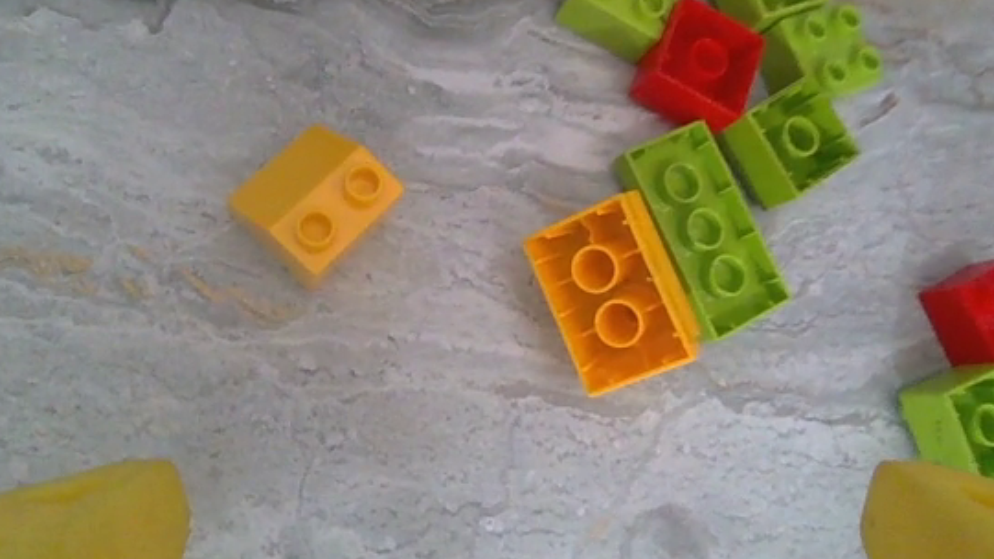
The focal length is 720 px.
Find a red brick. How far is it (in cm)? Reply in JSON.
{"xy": [989, 309], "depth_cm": 23.9}
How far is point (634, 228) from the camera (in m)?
0.189
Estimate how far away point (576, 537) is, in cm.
20.4
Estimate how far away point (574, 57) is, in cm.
23.8
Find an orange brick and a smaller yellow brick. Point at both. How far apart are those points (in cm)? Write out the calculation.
Orange brick: at (612, 295), depth ≈ 20.2 cm
Smaller yellow brick: at (316, 201), depth ≈ 17.4 cm
Gap in the image plane ≈ 7.9 cm
Depth gap = 20.2 - 17.4 = 2.8 cm
Total distance = √(gap in the image plane² + depth gap²) = √(7.9² + 2.8²) = 8.4 cm
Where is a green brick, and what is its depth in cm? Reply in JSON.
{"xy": [972, 416], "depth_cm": 22.7}
